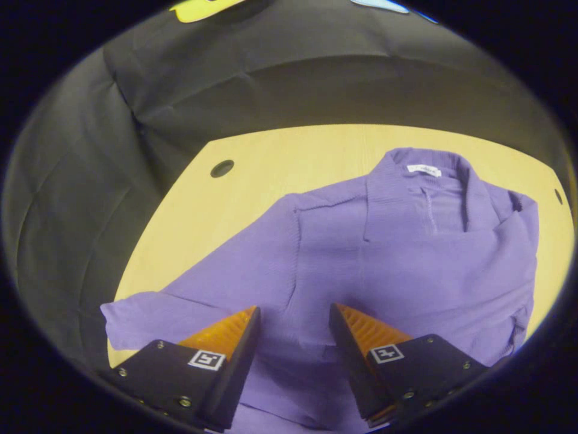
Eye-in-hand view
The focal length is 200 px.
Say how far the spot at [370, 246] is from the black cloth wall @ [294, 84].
14.8 inches
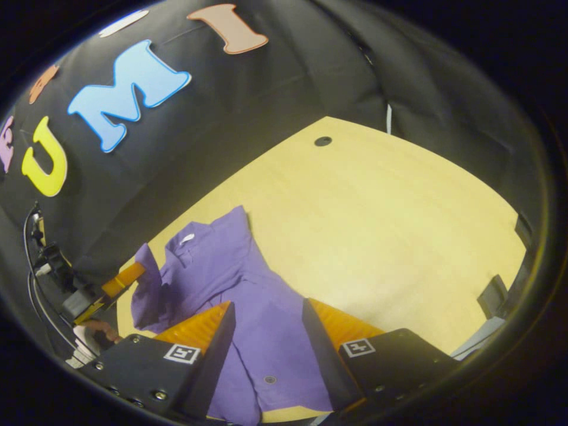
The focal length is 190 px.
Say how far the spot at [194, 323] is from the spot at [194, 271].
13.5 inches
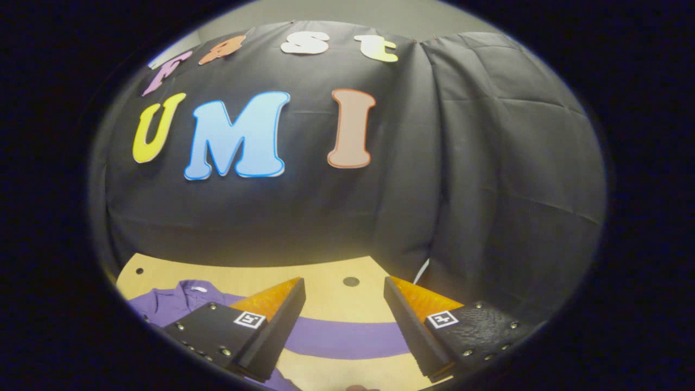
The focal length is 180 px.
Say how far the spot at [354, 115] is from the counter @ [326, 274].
23.2 inches
